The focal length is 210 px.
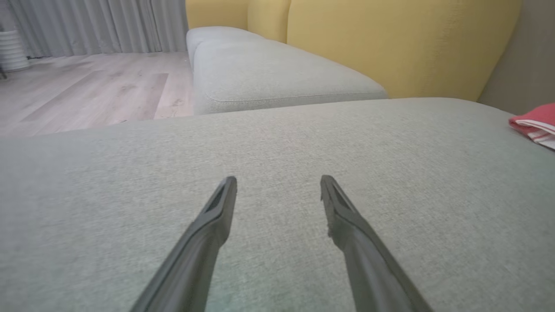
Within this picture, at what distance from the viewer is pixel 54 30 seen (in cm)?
236.1

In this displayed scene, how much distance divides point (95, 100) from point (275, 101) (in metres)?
1.457

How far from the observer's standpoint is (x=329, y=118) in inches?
11.81

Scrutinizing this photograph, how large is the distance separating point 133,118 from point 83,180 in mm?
1170

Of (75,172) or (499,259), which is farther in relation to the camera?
(75,172)

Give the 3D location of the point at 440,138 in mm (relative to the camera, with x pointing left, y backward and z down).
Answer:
(-202, -257, -34)

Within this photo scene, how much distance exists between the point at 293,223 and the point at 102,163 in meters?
0.189

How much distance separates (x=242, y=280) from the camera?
0.116 metres

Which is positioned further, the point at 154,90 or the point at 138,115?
the point at 154,90

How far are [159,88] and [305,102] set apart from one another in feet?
4.806

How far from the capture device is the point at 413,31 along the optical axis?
1.928 feet

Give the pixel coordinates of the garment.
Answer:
[536, 123]

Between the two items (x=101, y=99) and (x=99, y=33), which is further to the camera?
(x=99, y=33)

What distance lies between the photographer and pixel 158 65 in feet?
7.213

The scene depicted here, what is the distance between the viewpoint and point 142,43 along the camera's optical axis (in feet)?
8.976

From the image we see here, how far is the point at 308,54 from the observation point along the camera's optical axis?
87.3 centimetres

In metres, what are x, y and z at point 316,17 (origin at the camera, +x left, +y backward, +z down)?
(-0.194, -1.049, -0.754)

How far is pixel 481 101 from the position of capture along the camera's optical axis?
692 millimetres
